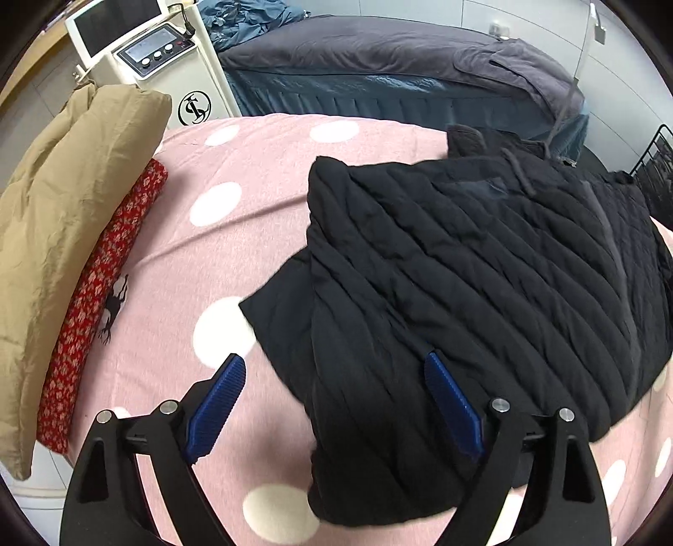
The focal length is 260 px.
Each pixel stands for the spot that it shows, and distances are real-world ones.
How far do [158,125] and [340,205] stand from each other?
0.907ft

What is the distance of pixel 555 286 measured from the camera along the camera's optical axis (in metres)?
0.12

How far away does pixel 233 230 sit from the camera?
26.4 centimetres

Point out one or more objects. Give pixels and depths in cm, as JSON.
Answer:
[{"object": "pink dotted bed", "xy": [261, 235], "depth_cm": 25.6}, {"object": "black quilted jacket", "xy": [463, 269], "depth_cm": 13.5}]

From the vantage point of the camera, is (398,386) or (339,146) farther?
(339,146)

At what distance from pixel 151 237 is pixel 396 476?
369 millimetres

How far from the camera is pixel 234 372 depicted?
0.10 m

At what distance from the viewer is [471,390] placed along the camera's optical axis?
81 millimetres

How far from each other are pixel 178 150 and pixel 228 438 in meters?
0.46

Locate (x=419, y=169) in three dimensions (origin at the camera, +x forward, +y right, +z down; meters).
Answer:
(0.174, 0.063, -0.087)

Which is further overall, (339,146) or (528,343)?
(339,146)

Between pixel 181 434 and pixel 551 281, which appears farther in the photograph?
pixel 551 281

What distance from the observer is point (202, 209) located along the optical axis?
285 millimetres

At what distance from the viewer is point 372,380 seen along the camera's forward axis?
0.395 feet

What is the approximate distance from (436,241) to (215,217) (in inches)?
9.69

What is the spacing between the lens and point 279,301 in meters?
0.18

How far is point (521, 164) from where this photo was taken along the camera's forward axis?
0.565 ft

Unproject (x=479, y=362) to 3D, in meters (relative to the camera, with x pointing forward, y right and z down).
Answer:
(0.111, 0.072, 0.039)
